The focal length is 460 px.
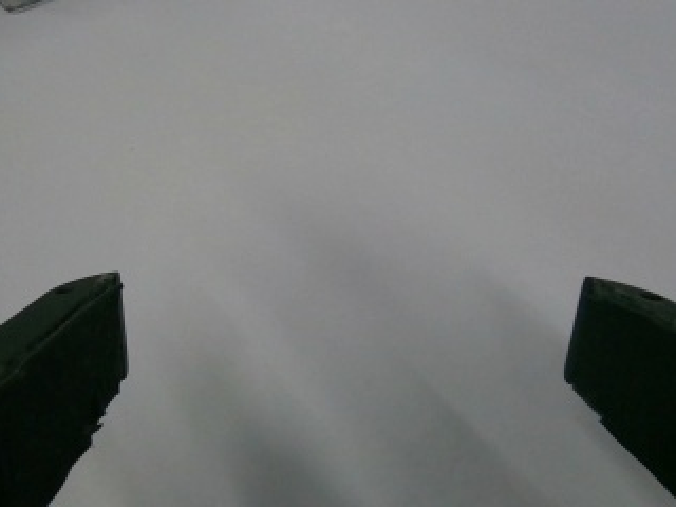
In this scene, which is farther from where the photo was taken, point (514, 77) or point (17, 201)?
point (514, 77)

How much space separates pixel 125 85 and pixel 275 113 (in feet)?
0.260

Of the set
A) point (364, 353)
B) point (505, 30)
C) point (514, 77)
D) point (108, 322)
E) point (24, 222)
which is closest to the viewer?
point (108, 322)

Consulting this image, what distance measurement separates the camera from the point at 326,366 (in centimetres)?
13.3

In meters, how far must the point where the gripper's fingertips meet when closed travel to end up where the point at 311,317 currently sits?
0.033

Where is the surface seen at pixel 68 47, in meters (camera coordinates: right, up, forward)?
(-0.147, 0.112, 0.237)

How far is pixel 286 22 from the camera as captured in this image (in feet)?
0.807

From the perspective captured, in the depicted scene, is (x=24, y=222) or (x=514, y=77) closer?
(x=24, y=222)

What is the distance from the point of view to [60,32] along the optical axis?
0.808ft

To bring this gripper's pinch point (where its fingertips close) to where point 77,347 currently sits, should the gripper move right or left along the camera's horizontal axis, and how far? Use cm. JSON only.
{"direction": "left", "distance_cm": 4.0}

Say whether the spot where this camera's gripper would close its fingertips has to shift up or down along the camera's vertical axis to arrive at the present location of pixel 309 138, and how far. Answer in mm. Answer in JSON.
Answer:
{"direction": "up", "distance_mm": 54}

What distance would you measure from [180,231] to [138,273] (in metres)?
0.021

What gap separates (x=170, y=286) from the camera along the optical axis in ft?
0.488

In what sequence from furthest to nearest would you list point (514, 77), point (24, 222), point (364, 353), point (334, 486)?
point (514, 77), point (24, 222), point (364, 353), point (334, 486)

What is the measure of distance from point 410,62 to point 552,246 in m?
0.115

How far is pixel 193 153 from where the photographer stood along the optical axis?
0.186m

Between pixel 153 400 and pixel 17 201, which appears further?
pixel 17 201

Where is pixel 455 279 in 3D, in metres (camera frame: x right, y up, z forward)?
(0.037, -0.008, 0.150)

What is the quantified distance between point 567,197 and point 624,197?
0.064 ft

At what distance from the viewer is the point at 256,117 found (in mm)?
199

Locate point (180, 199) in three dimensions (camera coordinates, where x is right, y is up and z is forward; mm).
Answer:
(-60, 21, 171)

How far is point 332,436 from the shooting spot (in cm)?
12.1

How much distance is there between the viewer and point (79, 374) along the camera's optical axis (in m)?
0.069

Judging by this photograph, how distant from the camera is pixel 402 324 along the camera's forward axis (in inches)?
5.54

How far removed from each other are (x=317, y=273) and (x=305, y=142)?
65 millimetres

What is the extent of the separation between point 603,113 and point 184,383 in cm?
19.3

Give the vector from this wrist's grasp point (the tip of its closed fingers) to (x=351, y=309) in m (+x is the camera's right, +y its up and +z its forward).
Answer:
(0.005, -0.011, 0.031)
